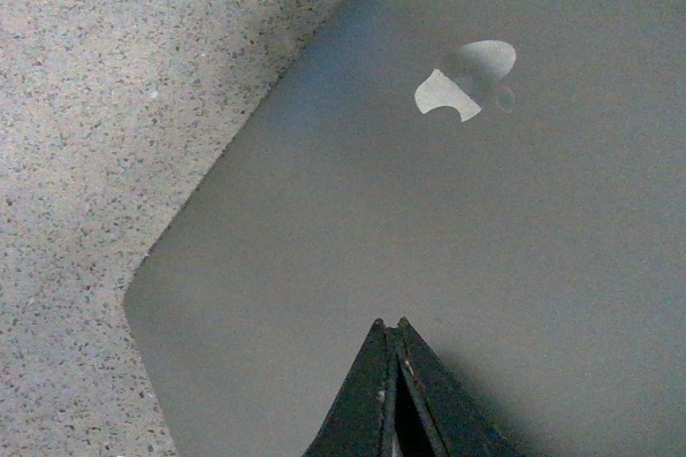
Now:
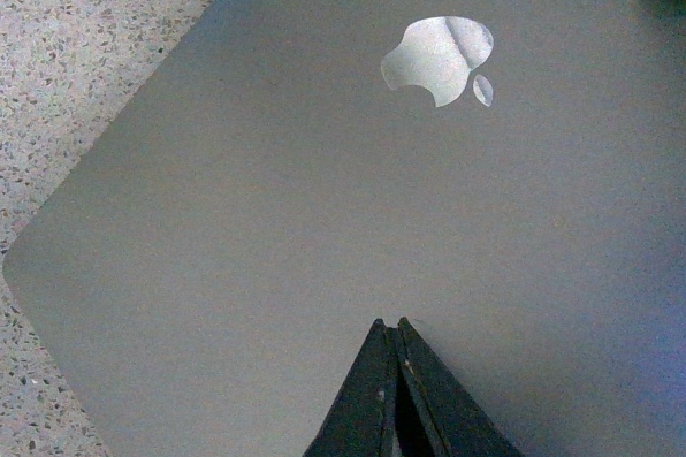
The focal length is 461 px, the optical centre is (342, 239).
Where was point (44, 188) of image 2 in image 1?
[151, 233]
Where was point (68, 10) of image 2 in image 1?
[165, 82]
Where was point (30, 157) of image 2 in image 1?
[139, 207]
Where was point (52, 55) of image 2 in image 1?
[153, 121]
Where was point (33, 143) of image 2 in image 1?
[141, 195]
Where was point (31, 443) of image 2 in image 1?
[149, 447]
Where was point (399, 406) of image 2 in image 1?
on the gripper
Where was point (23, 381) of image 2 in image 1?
[140, 395]
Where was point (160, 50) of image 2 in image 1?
[242, 111]
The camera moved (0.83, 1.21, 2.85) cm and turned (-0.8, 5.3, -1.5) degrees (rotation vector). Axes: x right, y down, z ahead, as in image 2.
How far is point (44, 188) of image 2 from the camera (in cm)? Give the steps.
Match in image 1: (151, 233)
Lens distortion: small
With the camera's turn undone = (151, 233) rotated by (0.8, -5.3, 1.5) degrees = (99, 220)
Shift in x = 99 - 44 = 55 px
Pixels from centre = 99 - 342 = -243 px
Depth = (focal length * move right - pixels from centre * move ahead) / shift = (461 * 0.83 - (-243) * 2.85) / 55 = (382.63 - (-692.55)) / 55 = 1075.18 / 55 = 19.5 cm
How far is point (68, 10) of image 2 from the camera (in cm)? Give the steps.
Match in image 1: (165, 82)
Lens distortion: small
With the camera's turn undone = (165, 82) rotated by (0.8, -5.3, 1.5) degrees = (118, 63)
Shift in y = 63 - 10 = 53 px
Pixels from centre = 63 - 239 = -176 px
Depth = (focal length * move down - pixels from centre * move ahead) / shift = (461 * 1.21 - (-176) * 2.85) / 53 = (557.81 - (-501.6)) / 53 = 1059.41 / 53 = 20.0 cm
